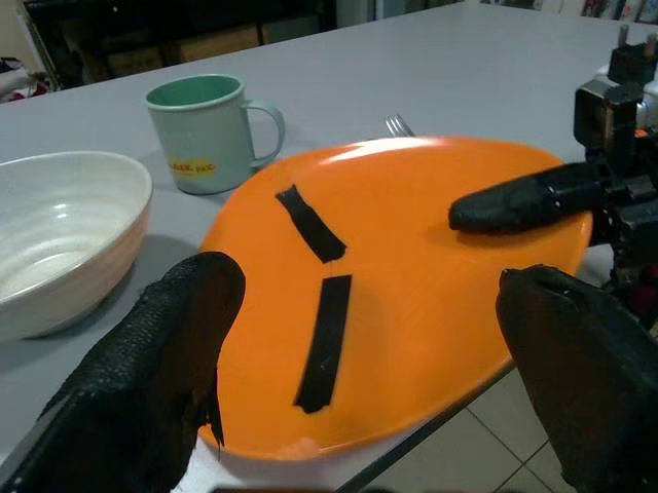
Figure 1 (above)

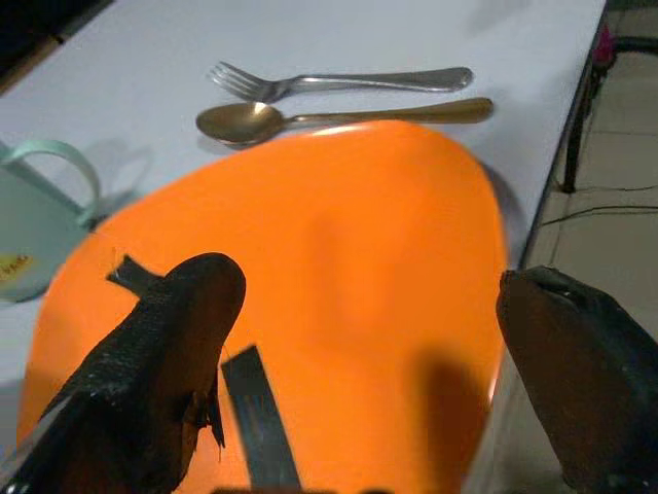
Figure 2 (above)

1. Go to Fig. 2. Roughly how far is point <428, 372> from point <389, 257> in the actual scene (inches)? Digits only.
2.1
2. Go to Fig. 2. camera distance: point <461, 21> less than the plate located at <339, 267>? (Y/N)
N.
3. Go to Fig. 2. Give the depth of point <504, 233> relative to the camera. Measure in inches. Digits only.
6.2
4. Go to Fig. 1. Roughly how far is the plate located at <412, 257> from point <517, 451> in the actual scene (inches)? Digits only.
31.5
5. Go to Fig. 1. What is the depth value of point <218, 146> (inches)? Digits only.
13.1
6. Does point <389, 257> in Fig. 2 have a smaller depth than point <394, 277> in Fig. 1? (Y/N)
Y.
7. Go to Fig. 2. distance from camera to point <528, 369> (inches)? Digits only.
3.5
